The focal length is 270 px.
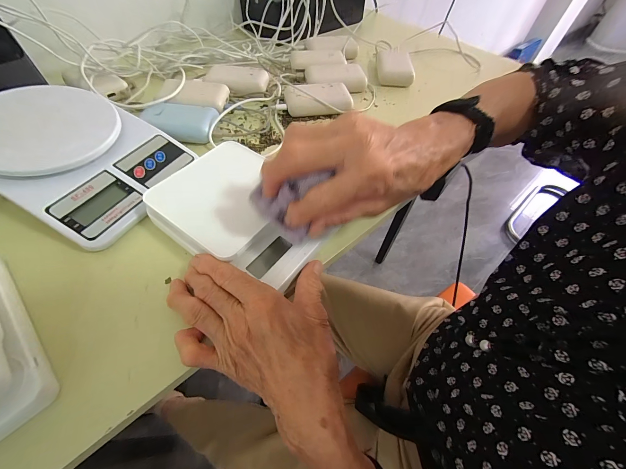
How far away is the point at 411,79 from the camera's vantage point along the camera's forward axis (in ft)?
1.56

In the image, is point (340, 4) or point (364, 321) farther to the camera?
point (340, 4)

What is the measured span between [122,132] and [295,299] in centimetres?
28.7

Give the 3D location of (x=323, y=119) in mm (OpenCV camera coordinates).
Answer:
(17, -181, 420)

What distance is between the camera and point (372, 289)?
544mm

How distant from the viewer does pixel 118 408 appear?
191mm

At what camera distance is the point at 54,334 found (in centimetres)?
22.5

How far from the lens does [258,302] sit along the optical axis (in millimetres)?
196

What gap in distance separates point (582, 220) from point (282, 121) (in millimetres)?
374

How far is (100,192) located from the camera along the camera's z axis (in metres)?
0.28

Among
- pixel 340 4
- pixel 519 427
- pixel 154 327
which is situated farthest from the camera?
pixel 340 4

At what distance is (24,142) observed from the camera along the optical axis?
0.906 ft

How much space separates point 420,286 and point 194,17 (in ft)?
3.52

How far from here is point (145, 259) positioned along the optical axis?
269 mm

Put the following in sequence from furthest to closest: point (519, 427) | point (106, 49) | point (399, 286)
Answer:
point (399, 286)
point (106, 49)
point (519, 427)

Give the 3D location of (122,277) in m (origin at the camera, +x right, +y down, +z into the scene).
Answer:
(-0.183, 0.041, 0.256)

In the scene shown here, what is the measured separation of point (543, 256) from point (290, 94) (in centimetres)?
38.4

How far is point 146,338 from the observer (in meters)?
0.22

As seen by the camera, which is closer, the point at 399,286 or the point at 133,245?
the point at 133,245

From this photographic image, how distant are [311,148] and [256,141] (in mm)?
223

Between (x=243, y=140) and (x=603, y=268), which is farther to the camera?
(x=243, y=140)

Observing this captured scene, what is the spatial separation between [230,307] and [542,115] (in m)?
0.37

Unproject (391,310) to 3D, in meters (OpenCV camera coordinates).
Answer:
(0.142, 0.138, 0.480)
